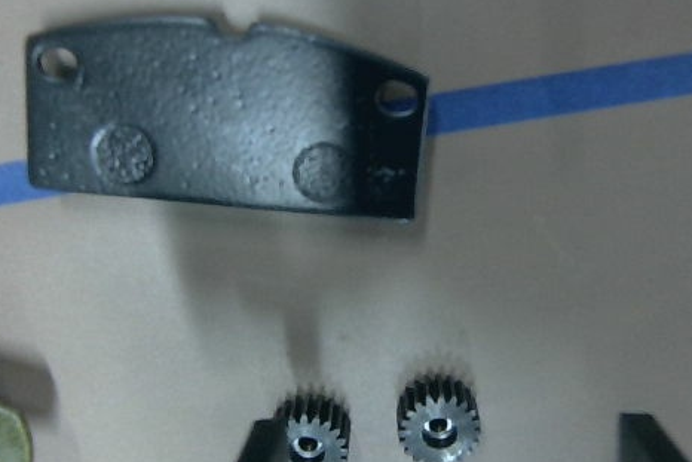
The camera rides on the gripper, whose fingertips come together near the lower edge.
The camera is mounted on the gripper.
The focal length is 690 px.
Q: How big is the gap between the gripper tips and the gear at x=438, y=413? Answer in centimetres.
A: 2.4 centimetres
